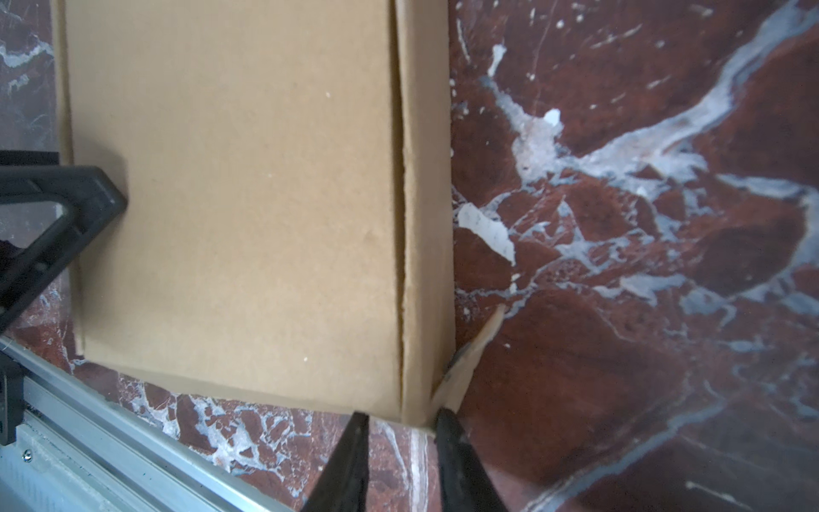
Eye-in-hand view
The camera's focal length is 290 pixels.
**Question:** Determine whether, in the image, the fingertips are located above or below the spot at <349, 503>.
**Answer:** above

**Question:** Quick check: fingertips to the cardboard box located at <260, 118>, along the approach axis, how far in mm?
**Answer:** 35

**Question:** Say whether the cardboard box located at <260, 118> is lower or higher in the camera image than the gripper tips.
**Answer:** higher

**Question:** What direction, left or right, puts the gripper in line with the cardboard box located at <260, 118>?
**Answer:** left

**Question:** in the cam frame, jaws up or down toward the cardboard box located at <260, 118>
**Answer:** up

